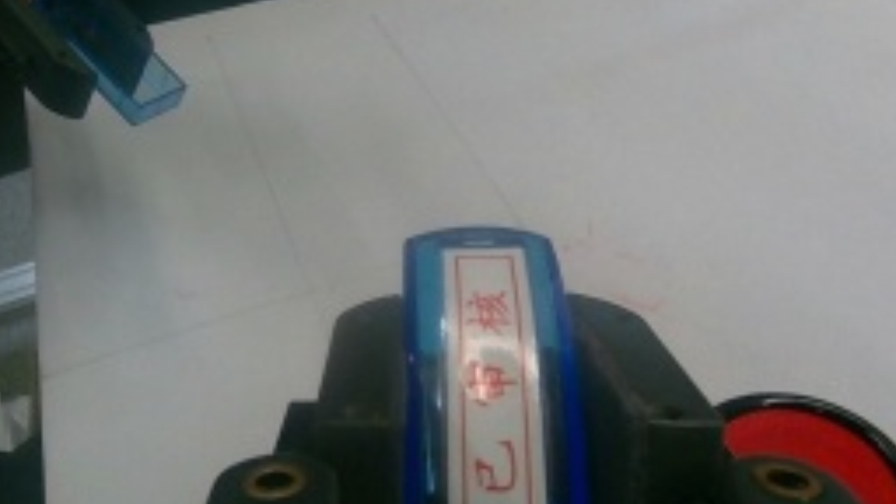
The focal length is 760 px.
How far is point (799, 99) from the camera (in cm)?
36.2
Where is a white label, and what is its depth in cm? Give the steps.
Position in the image: (495, 411)
Opposite edges: (449, 410), (540, 408)
Apparent size = √((540 - 449)² + (410 - 408)²) = 91 px
True size ≈ 1.0 cm
Depth = focal length × true size / apparent size = 760 × 1.0 / 91 = 8.4 cm
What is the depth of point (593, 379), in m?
0.086
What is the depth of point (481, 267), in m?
0.096
